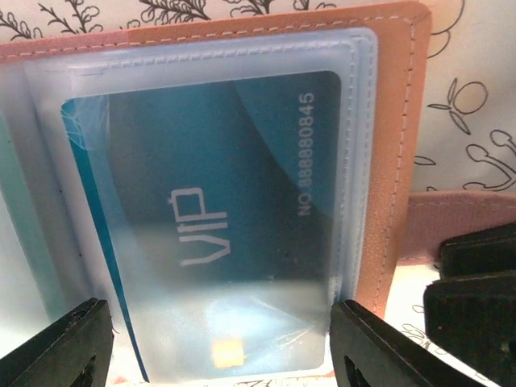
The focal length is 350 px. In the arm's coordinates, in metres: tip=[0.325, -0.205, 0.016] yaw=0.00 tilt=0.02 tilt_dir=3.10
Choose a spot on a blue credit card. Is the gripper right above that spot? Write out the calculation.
Blue credit card: at (227, 210)
Going straight down, the gripper lands at: (222, 316)
Offset right in the picture ≈ 0.002 m
Offset up in the picture ≈ 0.034 m
Picture right, in the arm's axes = (cos(yaw), sin(yaw)) = (cos(0.00), sin(0.00)) = (1.000, 0.000)
Picture up, in the arm's axes = (-sin(yaw), cos(yaw)) = (0.000, 1.000)
Move = offset right × picture right + offset up × picture up = 0.002 × (1.000, 0.000) + 0.034 × (0.000, 1.000) = (0.002, 0.034) m
Target = tip + move = (0.325, -0.205) + (0.002, 0.034) = (0.327, -0.171) m
Distance to move = √(0.002² + 0.034²) = 0.034 m
Lined up (within 0.02 m)? 0.034 ≥ 0.02, so no
